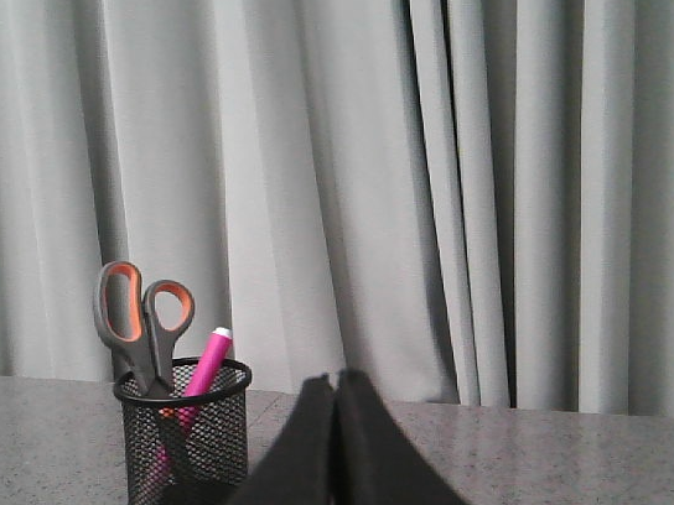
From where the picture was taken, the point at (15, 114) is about seventy-four centimetres away.
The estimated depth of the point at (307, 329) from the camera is sixty-five centimetres.
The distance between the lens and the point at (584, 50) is fifty-six centimetres.
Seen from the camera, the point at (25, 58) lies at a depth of sixty-seven centimetres.
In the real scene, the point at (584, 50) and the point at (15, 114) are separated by sixty-four centimetres, point to point.
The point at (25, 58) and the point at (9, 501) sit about forty-six centimetres from each other.
